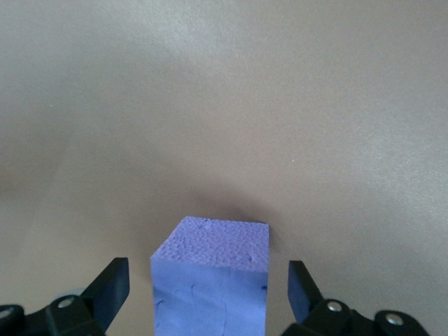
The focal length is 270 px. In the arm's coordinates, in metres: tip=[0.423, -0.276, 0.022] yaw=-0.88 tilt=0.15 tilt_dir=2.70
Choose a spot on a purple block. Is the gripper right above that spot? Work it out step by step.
Purple block: at (212, 279)
Where the gripper would land: (209, 273)
Offset right in the picture ≈ 0.008 m
Offset up in the picture ≈ 0.016 m, after correcting for the viewing angle (in raw pixels, the point is below the landing spot)
Picture right, in the arm's axes = (cos(yaw), sin(yaw)) = (cos(-0.88), sin(-0.88)) = (0.637, -0.771)
Picture up, in the arm's axes = (-sin(yaw), cos(yaw)) = (0.771, 0.637)
Move = offset right · picture right + offset up · picture up = 0.008 · (0.637, -0.771) + 0.016 · (0.771, 0.637) = (0.017, 0.004) m
Goal = tip + move = (0.423, -0.276) + (0.017, 0.004) = (0.440, -0.272) m
Distance to move = √(0.017² + 0.004²) = 0.017 m
Lined up (within 0.02 m)? 0.017 < 0.02, so yes
